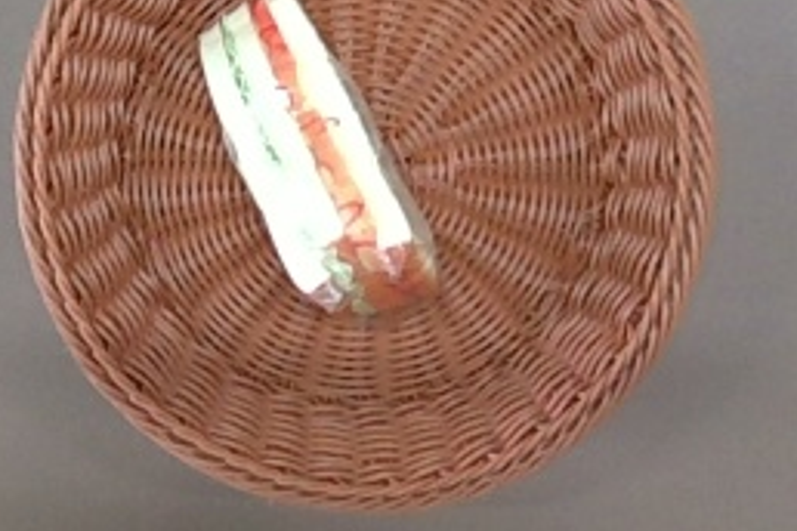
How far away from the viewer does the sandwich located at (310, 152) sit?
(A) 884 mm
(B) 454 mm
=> B
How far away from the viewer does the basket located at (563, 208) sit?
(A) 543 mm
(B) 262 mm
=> A
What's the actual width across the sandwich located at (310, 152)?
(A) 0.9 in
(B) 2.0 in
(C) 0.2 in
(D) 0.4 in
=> B
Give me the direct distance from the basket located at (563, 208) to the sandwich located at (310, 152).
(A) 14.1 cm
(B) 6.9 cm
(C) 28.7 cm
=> A
